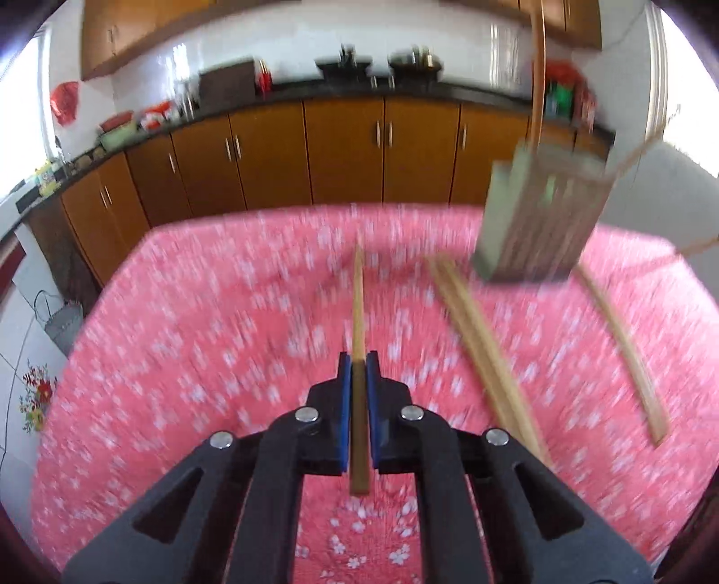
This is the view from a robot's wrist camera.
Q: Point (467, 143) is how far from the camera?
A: That's 116.1 cm.
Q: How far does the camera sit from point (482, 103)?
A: 100.6 cm, roughly.
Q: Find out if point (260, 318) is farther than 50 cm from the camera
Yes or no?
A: No.
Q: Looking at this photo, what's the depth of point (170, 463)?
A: Approximately 12.7 cm.
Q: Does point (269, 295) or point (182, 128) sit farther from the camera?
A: It would be point (182, 128).
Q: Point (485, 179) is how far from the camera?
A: Close to 129.5 cm.
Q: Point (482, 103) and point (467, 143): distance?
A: 23.6 cm
